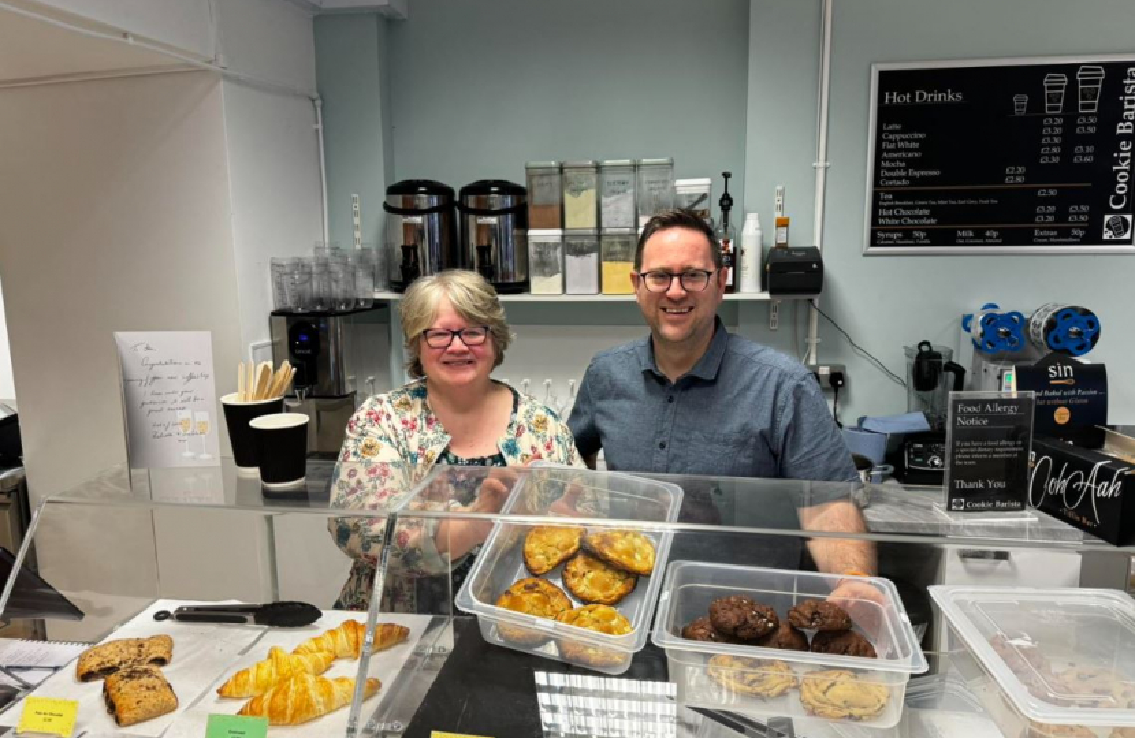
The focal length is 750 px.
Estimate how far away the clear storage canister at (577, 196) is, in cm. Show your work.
Edges: (580, 160), (583, 231)
Actual size: about 28.8 cm
Size in pixels = sqrt((583 - 580)^2 + (231 - 160)^2) = 71 px
Depth = focal length * actual size / size in pixels = 750 * 28.8 / 71 = 304.2 cm
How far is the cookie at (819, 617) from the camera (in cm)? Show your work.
Edges: (787, 616), (849, 616)
Actual size: about 8.7 cm
Size in pixels = 849 - 787 = 62 px
Depth = focal length * actual size / size in pixels = 750 * 8.7 / 62 = 105.2 cm
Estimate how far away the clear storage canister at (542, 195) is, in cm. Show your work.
Edges: (543, 161), (545, 229)
Actual size: about 28.4 cm
Size in pixels = sqrt((545 - 543)^2 + (229 - 161)^2) = 68 px
Depth = focal length * actual size / size in pixels = 750 * 28.4 / 68 = 313.2 cm
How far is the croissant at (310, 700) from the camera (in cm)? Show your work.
Edges: (238, 713), (380, 684)
Actual size: about 21.8 cm
Size in pixels = sqrt((380 - 238)^2 + (713 - 684)^2) = 145 px
Depth = focal length * actual size / size in pixels = 750 * 21.8 / 145 = 112.8 cm
